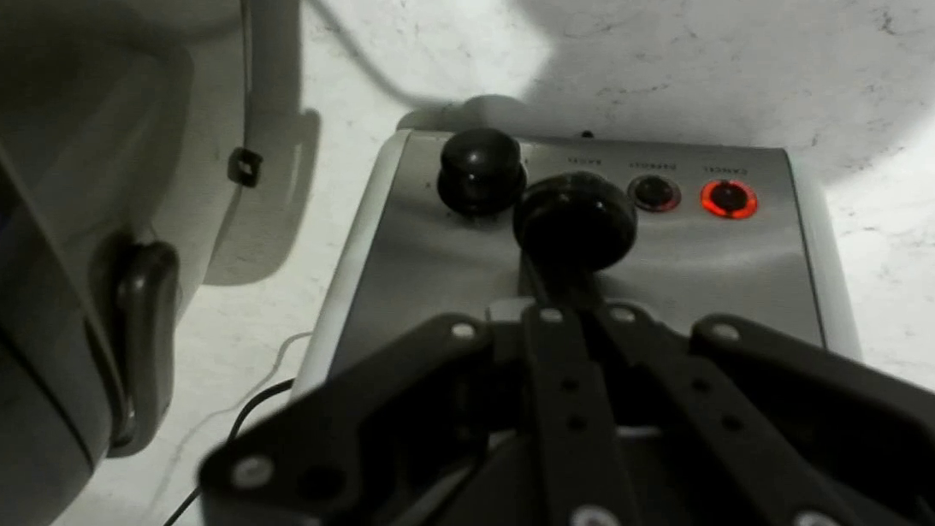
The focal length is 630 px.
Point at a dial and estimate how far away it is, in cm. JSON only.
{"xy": [482, 168], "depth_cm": 19.8}
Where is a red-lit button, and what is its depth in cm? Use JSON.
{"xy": [728, 199], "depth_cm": 19.5}
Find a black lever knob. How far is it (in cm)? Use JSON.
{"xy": [576, 221], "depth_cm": 16.4}
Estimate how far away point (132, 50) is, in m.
0.137
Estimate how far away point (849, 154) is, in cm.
23.4
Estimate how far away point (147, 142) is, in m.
0.154
